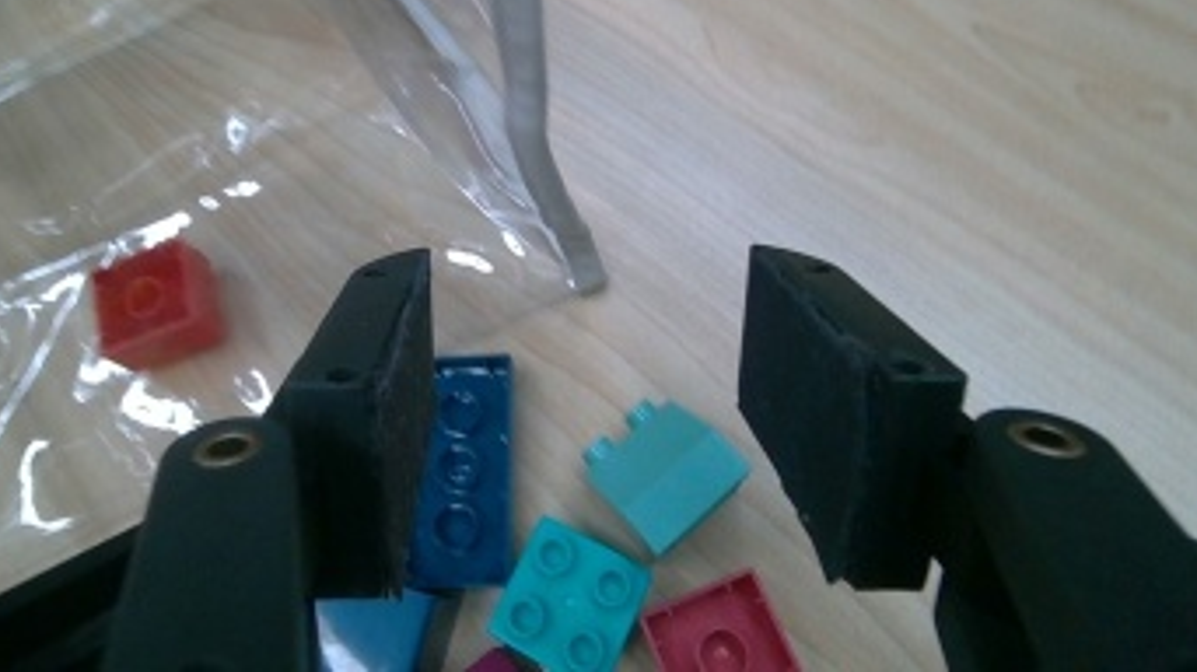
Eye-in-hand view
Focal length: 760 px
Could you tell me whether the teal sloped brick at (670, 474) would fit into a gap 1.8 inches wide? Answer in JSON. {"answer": true}
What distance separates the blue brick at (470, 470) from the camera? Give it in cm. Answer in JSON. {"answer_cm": 21.3}
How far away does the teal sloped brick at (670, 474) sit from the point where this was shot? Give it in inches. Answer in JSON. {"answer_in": 7.6}
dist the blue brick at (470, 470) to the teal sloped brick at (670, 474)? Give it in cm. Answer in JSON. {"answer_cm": 5.6}
